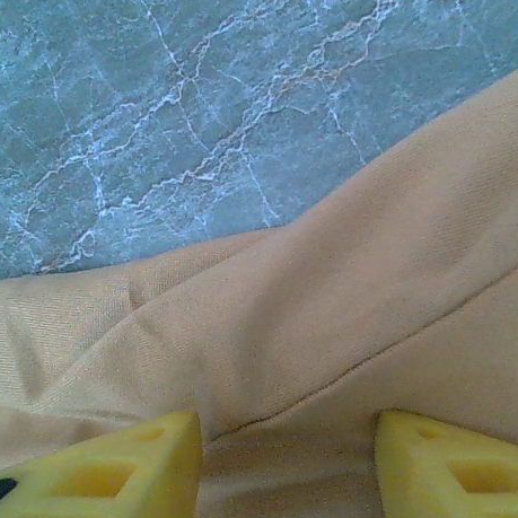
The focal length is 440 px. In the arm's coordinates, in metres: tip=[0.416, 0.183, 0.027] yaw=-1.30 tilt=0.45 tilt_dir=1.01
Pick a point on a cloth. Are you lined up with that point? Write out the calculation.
Cloth: pixel (462, 288)
Spot straight below the gripper: (289, 430)
Error right in the image ≈ 0.033 m
Error up in the image ≈ 0.032 m
Image right, in the arm's axes = (cos(yaw), sin(yaw)) = (cos(-1.30), sin(-1.30)) = (0.267, -0.964)
Image up, in the arm's axes = (-sin(yaw), cos(yaw)) = (0.964, 0.267)
Move = error right × image right + error up × image up = 0.033 × (0.267, -0.964) + 0.032 × (0.964, 0.267) = (0.040, -0.023) m
New position = tip + move = (0.416, 0.183) + (0.040, -0.023) = (0.456, 0.160) m
Length of the move = √(0.040² + (-0.023)²) = 0.046 m
Lined up (within 0.02 m)? 0.046 ≥ 0.02, so no
